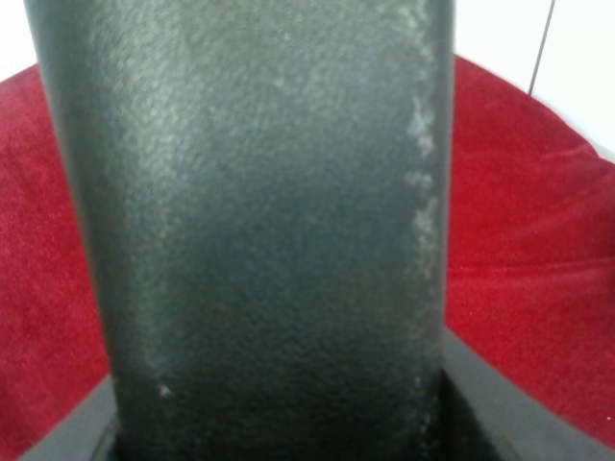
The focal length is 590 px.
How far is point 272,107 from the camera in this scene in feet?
0.25

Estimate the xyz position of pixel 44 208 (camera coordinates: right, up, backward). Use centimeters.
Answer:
(-19.8, 2.5, -43.8)

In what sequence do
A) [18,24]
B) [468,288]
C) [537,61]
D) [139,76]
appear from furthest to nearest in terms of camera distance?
[18,24], [537,61], [468,288], [139,76]

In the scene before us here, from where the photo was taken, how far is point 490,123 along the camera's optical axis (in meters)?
0.46

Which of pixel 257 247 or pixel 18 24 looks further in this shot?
pixel 18 24

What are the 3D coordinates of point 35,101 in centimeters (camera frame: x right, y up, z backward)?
(-24.1, 12.3, -51.7)

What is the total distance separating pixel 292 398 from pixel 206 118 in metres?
0.04

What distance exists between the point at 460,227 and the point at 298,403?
0.33 meters

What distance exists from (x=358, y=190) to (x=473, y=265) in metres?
0.32

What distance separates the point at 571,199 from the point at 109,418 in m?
0.38

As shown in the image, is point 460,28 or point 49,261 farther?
point 460,28

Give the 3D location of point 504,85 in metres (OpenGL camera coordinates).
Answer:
(0.155, 0.128, -0.484)

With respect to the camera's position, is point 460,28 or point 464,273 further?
point 460,28

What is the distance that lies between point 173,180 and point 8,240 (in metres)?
0.40

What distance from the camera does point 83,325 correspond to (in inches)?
14.76

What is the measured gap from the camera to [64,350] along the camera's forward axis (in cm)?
36.5

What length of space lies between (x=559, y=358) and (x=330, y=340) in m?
0.29

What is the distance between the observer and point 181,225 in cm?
8.0

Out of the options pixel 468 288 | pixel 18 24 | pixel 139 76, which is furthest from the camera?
pixel 18 24

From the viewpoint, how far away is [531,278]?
37.5 cm

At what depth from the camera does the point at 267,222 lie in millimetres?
81

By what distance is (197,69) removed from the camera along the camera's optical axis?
2.95 inches

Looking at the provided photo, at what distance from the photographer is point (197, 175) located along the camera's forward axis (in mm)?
78
